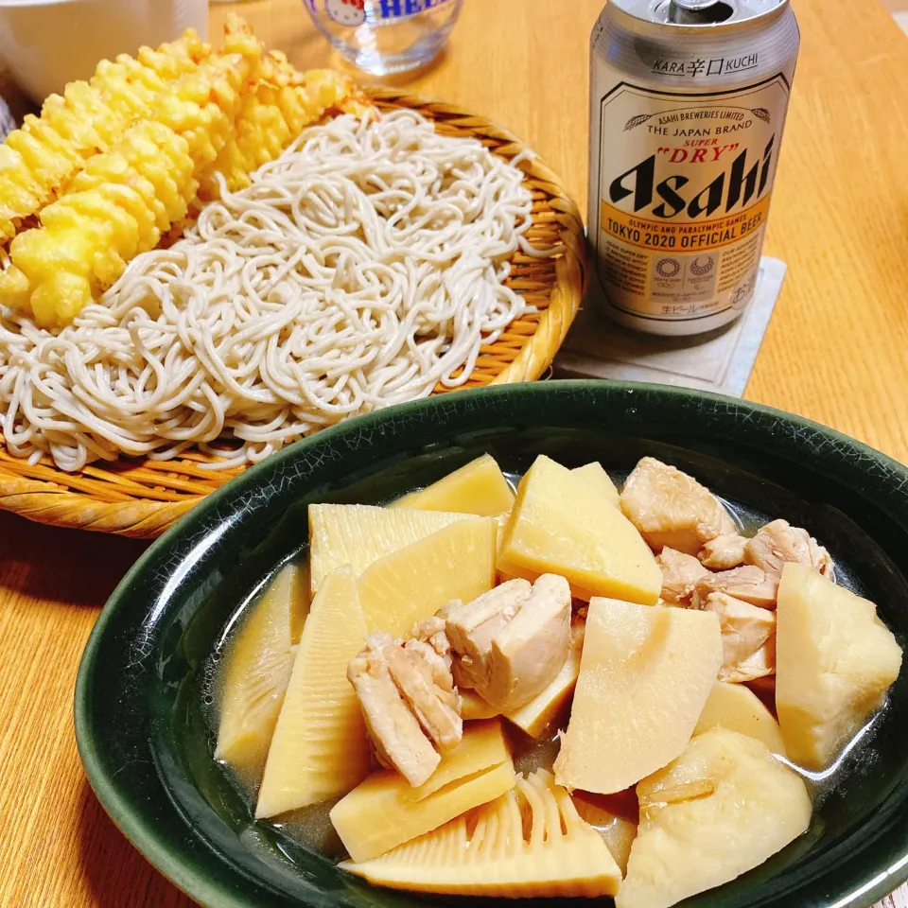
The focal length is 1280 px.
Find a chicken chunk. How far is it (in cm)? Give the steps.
Pixel: (408, 699)
Opposite edges: (398, 640), (421, 784)
Size in pixels = sqrt((421 - 398)^2 + (784 - 640)^2) = 146 px
Real size: about 4.2 cm
Depth = focal length * real size / size in pixels = 1280 * 4.2 / 146 = 36.8 cm
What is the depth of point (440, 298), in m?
0.539
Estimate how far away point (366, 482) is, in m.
0.441
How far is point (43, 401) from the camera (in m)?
0.503
